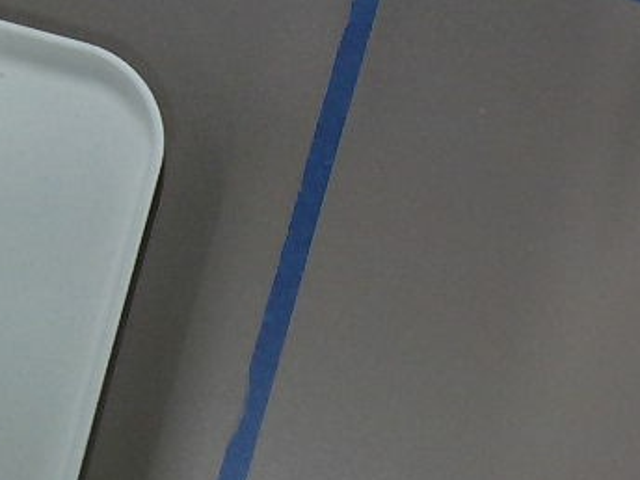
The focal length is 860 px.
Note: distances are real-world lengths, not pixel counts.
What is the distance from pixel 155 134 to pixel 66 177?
0.119ft

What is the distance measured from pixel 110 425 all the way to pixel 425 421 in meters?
0.117

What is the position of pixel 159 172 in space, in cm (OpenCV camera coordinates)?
(-5.9, -2.5, 32.4)

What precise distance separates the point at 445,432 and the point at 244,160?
0.129 m

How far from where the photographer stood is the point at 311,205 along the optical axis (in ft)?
1.066

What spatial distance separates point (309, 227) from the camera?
0.325 m

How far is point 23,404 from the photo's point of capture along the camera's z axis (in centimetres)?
32.7

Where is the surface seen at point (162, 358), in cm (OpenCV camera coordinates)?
(-5.7, 4.3, 32.8)

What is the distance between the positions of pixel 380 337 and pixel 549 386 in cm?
6.9

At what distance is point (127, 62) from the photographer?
32.4cm

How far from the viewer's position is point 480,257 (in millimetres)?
326

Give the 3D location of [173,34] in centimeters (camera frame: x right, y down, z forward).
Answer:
(-5.4, -7.6, 32.3)

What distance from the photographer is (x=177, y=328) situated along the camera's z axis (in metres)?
0.328

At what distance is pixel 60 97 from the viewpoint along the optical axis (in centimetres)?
32.1

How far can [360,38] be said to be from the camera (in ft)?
1.056

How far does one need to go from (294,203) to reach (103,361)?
90mm

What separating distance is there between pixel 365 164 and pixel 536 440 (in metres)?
0.126

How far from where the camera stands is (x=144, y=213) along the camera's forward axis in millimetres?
320
